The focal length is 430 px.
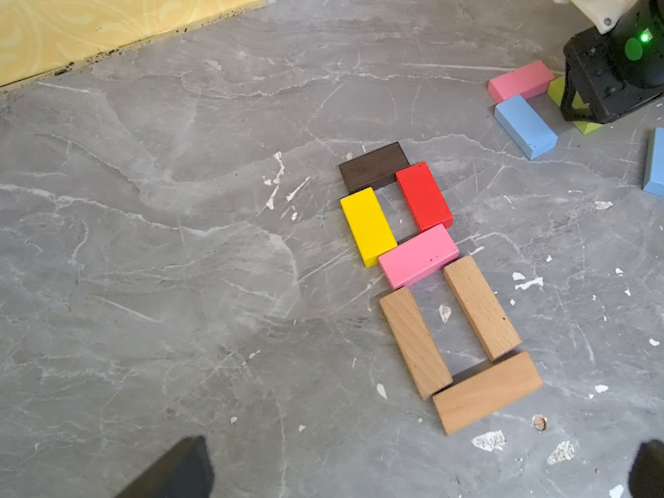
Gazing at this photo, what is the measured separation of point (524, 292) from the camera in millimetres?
323

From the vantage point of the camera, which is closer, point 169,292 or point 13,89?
point 169,292

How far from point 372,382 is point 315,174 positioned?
0.18m

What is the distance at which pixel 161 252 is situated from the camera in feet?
1.34

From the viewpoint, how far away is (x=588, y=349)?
29.5cm

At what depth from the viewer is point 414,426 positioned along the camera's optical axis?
30.5 centimetres

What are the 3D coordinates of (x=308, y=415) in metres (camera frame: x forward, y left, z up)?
(0.325, 0.013, -0.109)

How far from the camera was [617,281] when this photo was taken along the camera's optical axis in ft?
1.01

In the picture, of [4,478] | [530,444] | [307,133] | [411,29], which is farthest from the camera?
[411,29]

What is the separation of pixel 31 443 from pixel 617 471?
40.5 centimetres

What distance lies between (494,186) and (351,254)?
13.9cm

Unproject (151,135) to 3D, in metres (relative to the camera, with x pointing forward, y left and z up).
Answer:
(0.473, 0.176, 0.109)

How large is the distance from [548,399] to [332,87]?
34.3cm

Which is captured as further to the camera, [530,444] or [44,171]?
[44,171]

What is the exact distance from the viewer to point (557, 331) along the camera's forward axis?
1.002 feet

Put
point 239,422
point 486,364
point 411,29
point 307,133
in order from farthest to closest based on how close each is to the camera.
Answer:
1. point 411,29
2. point 307,133
3. point 239,422
4. point 486,364

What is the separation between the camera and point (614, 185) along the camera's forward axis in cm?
34.1

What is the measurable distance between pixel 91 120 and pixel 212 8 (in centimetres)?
19.4

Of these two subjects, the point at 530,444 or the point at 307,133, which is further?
the point at 307,133

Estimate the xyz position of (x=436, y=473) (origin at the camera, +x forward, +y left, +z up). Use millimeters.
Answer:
(290, -72, -138)

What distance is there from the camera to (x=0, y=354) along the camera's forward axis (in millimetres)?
400

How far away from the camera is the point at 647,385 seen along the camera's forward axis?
0.28 meters

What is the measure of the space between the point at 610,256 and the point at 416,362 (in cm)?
17.7
